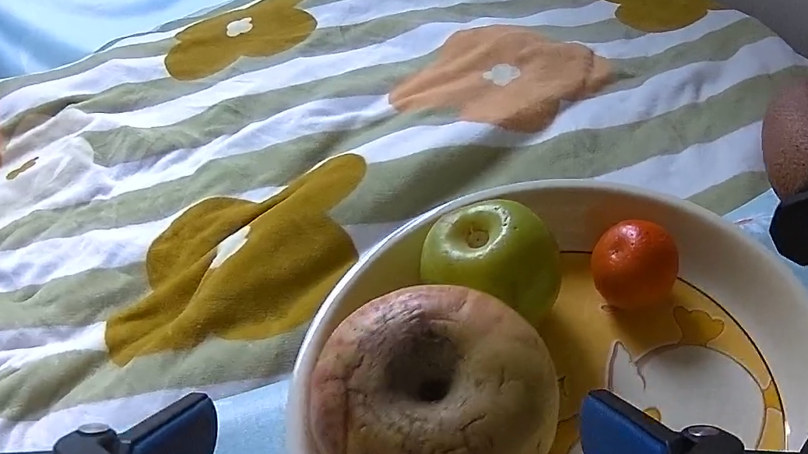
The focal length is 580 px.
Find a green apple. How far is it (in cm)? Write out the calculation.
Pixel: (488, 260)
Endpoints: (431, 226), (561, 278)
Size in the image = √((561 − 431)² + (278 − 226)²) = 140 px
True size ≈ 5.2 cm
Depth = focal length × true size / size in the image = 580 × 5.2 / 140 = 21.5 cm
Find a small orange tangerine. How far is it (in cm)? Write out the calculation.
Pixel: (634, 264)
Endpoints: (634, 219), (634, 311)
Size in the image = 311 − 219 = 92 px
True size ≈ 3.6 cm
Depth = focal length × true size / size in the image = 580 × 3.6 / 92 = 22.7 cm
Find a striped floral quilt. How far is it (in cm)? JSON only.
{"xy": [251, 100], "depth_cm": 76.2}
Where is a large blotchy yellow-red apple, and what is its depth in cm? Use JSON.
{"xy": [433, 400], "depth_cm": 15.3}
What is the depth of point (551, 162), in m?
0.590
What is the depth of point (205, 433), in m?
0.133
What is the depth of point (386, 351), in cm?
15.8
